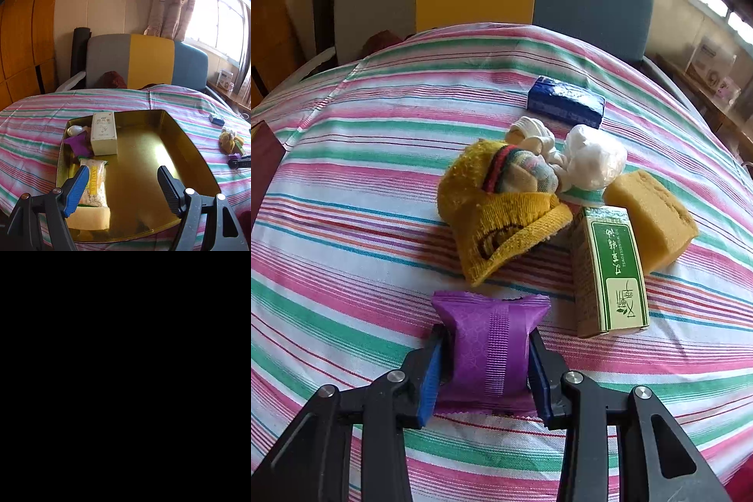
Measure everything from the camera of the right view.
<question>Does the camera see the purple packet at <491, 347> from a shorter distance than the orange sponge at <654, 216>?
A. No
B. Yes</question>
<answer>B.</answer>
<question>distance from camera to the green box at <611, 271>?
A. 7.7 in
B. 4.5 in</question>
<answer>B.</answer>
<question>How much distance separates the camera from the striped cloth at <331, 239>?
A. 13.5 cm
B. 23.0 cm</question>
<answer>A.</answer>
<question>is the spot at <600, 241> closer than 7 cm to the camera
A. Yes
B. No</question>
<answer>B.</answer>
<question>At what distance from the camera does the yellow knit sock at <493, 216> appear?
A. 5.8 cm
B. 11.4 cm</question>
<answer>B.</answer>
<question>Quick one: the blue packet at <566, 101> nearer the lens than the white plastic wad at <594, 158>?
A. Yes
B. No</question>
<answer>B.</answer>
